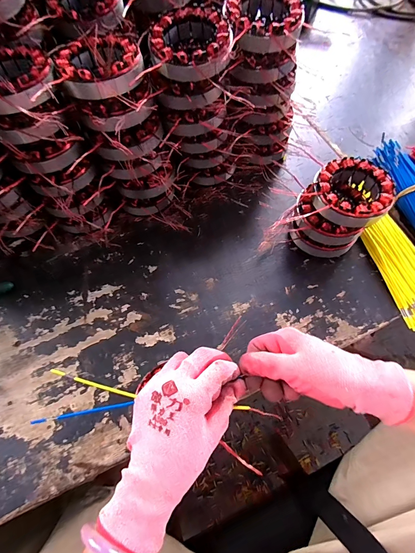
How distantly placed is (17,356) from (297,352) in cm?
31.4

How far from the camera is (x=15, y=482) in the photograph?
11.22 inches

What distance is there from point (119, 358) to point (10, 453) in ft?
0.446

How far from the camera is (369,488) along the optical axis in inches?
15.50

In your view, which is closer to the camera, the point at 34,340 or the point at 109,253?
the point at 34,340

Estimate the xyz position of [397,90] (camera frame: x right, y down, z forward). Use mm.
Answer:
(367, -359, 567)

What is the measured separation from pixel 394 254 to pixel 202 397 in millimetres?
311

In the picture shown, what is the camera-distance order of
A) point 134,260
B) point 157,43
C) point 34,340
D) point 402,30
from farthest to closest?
point 402,30 → point 134,260 → point 34,340 → point 157,43

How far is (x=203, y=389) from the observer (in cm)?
24.6

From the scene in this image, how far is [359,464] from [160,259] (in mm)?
399

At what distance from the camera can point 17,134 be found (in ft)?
0.986

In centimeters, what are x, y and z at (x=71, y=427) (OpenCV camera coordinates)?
(-14.2, 15.8, 30.7)

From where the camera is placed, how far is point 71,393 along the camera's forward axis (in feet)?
1.066

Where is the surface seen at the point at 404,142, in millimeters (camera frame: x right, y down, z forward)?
(332, -226, 494)

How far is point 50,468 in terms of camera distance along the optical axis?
29.1 centimetres

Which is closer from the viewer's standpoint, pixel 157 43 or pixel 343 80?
pixel 157 43

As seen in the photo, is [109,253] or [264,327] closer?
[264,327]

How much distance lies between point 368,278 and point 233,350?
0.672 feet

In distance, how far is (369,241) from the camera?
1.292 ft

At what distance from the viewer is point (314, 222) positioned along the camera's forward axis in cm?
35.2

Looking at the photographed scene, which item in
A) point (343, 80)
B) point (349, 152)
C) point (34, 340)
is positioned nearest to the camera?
point (34, 340)

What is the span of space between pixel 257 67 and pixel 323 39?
0.431 m

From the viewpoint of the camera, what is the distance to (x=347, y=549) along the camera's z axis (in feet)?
1.097
